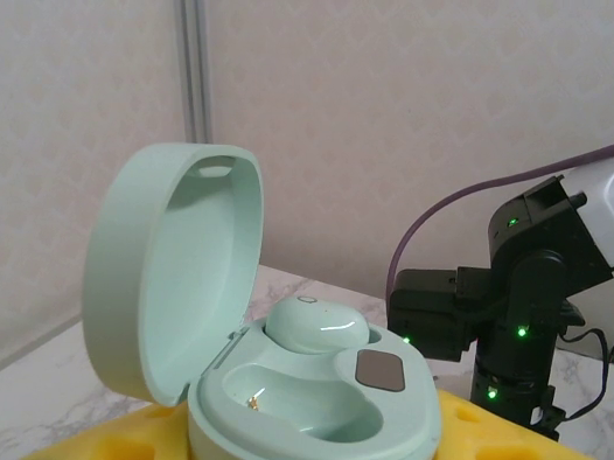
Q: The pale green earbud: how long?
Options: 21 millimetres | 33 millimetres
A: 21 millimetres
